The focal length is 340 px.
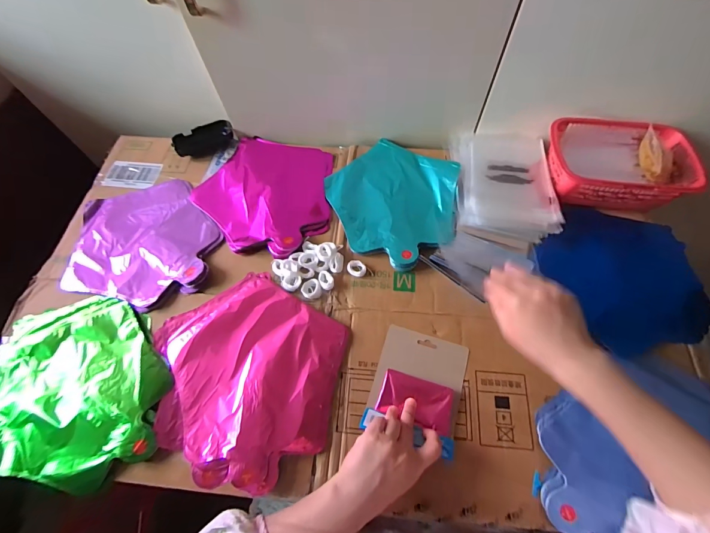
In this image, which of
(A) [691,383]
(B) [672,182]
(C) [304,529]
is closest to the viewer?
(C) [304,529]

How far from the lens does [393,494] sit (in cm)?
35.6

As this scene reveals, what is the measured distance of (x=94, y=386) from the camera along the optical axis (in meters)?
0.46

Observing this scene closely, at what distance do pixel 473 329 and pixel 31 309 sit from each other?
0.69 m

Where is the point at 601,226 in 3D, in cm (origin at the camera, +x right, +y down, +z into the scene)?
(42.8, -6.9, 58.5)

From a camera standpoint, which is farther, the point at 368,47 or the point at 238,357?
the point at 368,47

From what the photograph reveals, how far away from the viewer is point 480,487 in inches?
16.22

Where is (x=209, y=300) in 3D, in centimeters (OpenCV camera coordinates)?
(-22.6, 5.2, 52.2)

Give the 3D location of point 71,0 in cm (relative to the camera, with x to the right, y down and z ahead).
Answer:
(-70.9, -66.6, 84.4)

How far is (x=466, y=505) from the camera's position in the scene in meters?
0.40

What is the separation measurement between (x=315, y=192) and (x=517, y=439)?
0.48 meters

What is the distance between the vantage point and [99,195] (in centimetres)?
63.7

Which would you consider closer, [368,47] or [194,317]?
[194,317]

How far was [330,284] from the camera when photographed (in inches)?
20.23

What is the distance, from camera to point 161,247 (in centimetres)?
54.3

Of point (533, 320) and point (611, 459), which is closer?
point (533, 320)

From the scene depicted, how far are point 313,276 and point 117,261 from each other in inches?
12.77

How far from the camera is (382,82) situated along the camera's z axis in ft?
2.09

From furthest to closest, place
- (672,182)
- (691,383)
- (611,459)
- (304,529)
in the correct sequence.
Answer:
(672,182) > (691,383) > (611,459) > (304,529)

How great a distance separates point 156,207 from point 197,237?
10.7 cm

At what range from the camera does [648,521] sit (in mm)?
323

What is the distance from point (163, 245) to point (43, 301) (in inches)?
8.15

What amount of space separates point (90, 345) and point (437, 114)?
698 millimetres
